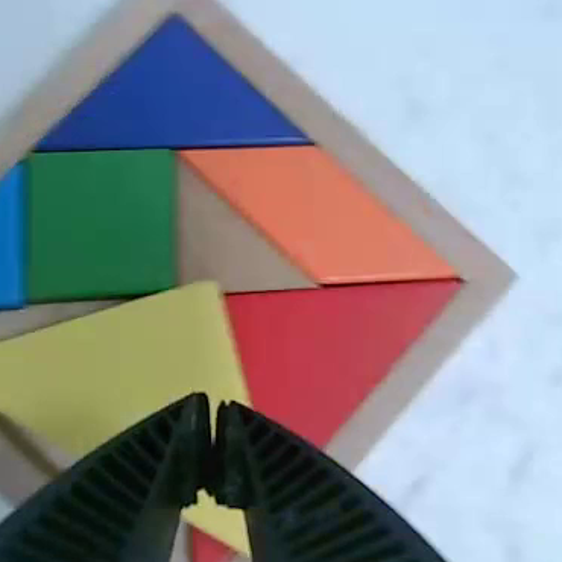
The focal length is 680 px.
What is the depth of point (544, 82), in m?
0.176
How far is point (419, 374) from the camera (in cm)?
16.7
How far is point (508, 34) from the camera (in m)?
0.177
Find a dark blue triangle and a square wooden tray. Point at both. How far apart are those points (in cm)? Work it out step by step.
Dark blue triangle: at (173, 94), depth ≈ 17.0 cm
Square wooden tray: at (447, 246), depth ≈ 17.1 cm
Difference across the image ≈ 7.8 cm
Depth difference = 17.1 - 17.0 = 0.1 cm
Total distance = √(difference across the image² + depth difference²) = √(7.8² + 0.1²) = 7.8 cm
